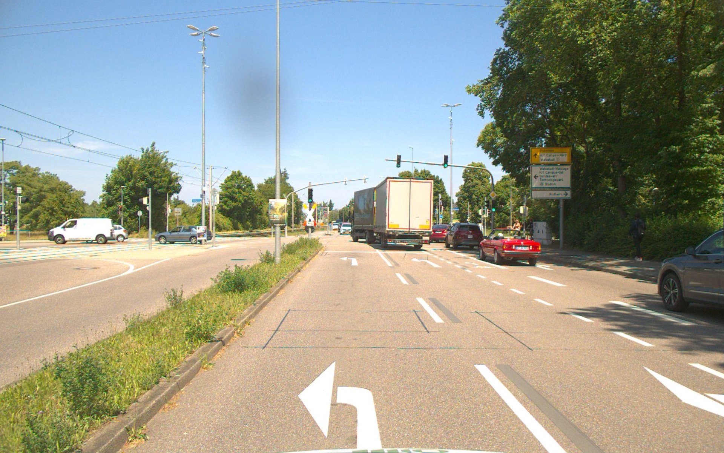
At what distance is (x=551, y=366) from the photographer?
6.52 meters

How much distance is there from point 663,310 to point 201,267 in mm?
14403

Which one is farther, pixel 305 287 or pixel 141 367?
pixel 305 287

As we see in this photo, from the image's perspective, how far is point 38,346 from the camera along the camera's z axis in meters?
7.70

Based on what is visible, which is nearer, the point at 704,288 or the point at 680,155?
the point at 704,288

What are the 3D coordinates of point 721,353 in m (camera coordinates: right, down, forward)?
(4.37, 1.54, 7.51)

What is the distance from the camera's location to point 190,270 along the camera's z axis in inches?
752

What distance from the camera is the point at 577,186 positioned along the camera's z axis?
35.0 m

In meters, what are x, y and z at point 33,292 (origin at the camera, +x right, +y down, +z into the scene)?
(-7.51, 1.49, 13.66)

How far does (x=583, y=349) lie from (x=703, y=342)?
1863 millimetres

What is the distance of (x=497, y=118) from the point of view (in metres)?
32.3

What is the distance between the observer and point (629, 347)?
776 centimetres

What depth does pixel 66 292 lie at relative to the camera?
1372 centimetres

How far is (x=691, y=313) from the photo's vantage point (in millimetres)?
10868

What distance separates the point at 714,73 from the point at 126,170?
62646 millimetres

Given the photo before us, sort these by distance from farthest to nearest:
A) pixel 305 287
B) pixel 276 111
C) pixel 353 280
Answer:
pixel 276 111 → pixel 353 280 → pixel 305 287

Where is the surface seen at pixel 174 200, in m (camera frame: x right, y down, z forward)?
(-24.15, -2.64, 75.81)

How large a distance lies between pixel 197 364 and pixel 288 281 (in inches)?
343

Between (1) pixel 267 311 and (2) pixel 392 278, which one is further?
(2) pixel 392 278

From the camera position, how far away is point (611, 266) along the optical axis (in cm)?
2146

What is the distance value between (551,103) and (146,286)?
102 feet

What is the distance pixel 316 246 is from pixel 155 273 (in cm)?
1264

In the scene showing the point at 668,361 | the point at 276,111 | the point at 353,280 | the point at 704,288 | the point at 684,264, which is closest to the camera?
the point at 668,361
